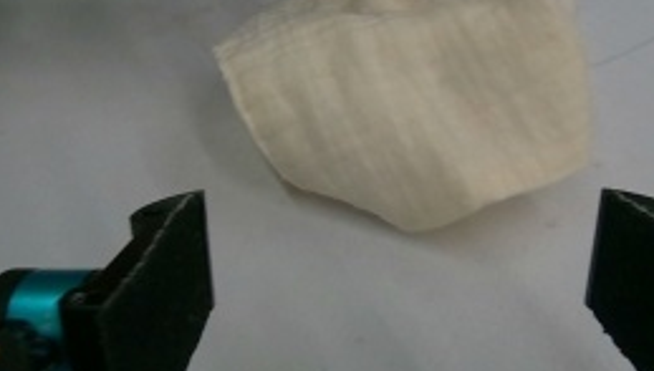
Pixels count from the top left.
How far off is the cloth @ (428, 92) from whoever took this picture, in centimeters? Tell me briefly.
From the viewpoint of this photo, the cloth @ (428, 92) is 17.5 cm away.
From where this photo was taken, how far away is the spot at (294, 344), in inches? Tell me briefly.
The estimated depth of the spot at (294, 344) from the camera is 6.2 in.
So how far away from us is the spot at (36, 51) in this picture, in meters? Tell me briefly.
Relative to the camera, the spot at (36, 51) sits at a depth of 0.270 m.
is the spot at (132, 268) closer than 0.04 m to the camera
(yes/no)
no
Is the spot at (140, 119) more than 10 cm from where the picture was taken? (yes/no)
yes
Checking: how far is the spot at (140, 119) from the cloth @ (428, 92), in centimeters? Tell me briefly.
The spot at (140, 119) and the cloth @ (428, 92) sit about 12.3 cm from each other.
